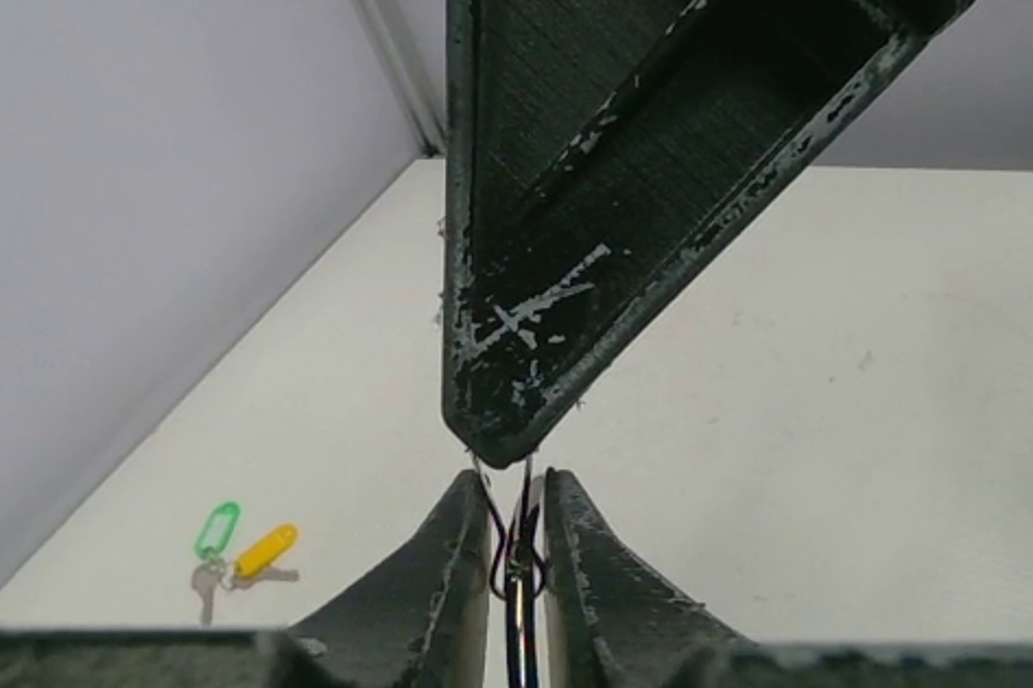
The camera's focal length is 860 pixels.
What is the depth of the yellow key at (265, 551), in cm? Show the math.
Real size ≈ 4.8 cm
Edges: (237, 574), (295, 528)
Size in pixels = sqrt((295 - 237)^2 + (574 - 528)^2) = 74 px
Depth = focal length * real size / size in pixels = 860 * 4.8 / 74 = 55.8 cm
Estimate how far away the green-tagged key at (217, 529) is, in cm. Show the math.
Real size ≈ 4.5 cm
Edges: (203, 559), (231, 503)
Size in pixels = sqrt((231 - 203)^2 + (559 - 503)^2) = 63 px
Depth = focal length * real size / size in pixels = 860 * 4.5 / 63 = 61.4 cm
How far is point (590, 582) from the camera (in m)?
0.093
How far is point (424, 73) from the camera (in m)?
0.922
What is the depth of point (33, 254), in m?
0.656
